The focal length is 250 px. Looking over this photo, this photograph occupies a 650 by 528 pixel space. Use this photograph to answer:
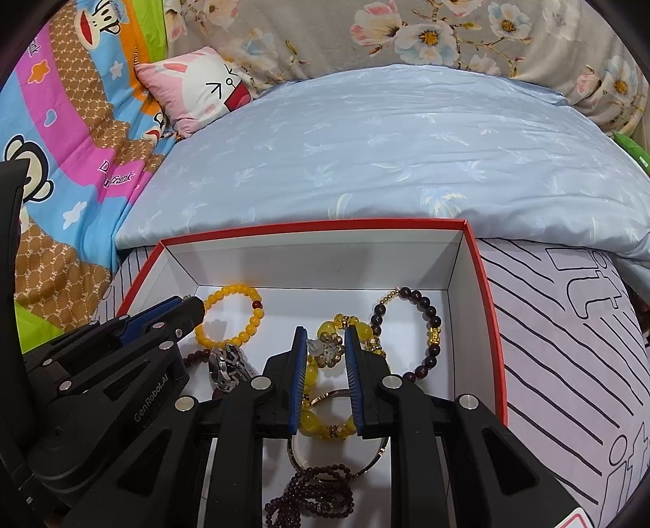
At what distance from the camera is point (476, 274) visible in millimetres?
106

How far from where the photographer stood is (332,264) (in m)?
0.17

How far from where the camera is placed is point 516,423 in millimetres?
97

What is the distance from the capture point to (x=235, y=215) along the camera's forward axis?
230 millimetres

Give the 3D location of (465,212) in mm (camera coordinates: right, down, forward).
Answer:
(110, -49, 174)

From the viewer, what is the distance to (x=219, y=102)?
624 mm

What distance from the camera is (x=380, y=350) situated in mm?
148

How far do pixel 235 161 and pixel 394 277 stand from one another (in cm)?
29.5

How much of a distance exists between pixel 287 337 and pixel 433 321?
3.92 inches

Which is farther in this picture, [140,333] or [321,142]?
[321,142]

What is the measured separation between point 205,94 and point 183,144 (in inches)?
8.42

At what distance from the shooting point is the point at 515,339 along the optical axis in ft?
0.43

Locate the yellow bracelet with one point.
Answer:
(325, 422)

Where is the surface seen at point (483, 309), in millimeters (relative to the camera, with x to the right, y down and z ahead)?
(70, 16, 96)

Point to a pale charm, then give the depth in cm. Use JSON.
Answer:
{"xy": [327, 351], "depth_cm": 15.2}

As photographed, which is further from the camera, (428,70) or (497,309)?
(428,70)

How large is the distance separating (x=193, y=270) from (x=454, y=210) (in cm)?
22.9

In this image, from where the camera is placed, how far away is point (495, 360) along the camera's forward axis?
78 millimetres

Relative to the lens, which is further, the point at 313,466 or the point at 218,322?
the point at 218,322
